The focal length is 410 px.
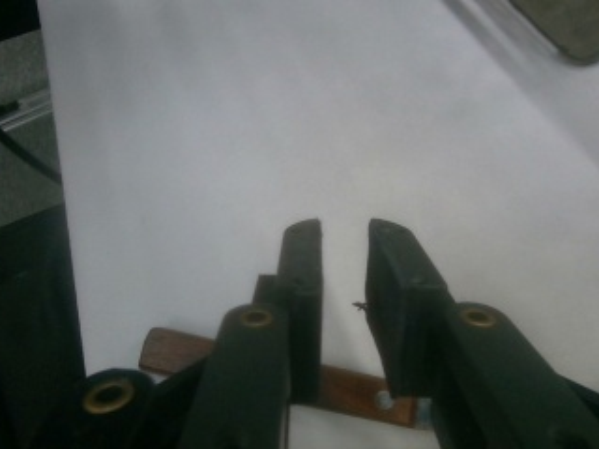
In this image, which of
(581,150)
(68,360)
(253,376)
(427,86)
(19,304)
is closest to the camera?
(253,376)

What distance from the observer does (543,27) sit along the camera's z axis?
18.3 centimetres

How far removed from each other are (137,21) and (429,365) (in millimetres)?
249

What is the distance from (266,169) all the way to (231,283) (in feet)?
0.176

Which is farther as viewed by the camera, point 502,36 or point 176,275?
point 502,36

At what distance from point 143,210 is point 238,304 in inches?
2.56

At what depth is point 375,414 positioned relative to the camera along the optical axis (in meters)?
0.127

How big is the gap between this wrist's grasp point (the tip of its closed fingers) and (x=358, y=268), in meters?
0.048

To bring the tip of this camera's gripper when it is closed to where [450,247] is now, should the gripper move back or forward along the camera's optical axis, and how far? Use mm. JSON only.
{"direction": "forward", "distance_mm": 43}

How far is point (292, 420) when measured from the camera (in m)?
0.139

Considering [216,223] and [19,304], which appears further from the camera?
[19,304]

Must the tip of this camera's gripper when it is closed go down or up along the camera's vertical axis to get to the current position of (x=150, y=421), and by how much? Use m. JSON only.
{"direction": "down", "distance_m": 0.020}

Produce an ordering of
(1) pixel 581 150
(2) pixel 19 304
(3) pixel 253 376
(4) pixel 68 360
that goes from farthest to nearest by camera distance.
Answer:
1. (2) pixel 19 304
2. (4) pixel 68 360
3. (1) pixel 581 150
4. (3) pixel 253 376

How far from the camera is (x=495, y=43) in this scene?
0.628 ft

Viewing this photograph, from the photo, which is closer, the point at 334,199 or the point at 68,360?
the point at 334,199

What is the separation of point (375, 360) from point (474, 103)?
120 millimetres

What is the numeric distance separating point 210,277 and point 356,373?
0.069 metres

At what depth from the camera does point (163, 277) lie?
6.68 inches

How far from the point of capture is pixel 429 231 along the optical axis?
0.159 metres

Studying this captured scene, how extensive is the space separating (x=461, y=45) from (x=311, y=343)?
17.7cm

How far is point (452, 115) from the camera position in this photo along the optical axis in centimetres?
17.9

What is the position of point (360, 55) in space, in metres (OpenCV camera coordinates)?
(0.030, -0.085, 0.202)

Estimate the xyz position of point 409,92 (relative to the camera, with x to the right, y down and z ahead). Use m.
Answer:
(0.051, -0.062, 0.188)

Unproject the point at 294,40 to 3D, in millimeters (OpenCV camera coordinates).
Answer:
(-2, -97, 213)

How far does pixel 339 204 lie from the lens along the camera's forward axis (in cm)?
17.0

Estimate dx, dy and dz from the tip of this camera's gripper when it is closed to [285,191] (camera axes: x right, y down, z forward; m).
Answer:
(-0.017, -0.021, 0.065)

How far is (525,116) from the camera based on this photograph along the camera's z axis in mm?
173
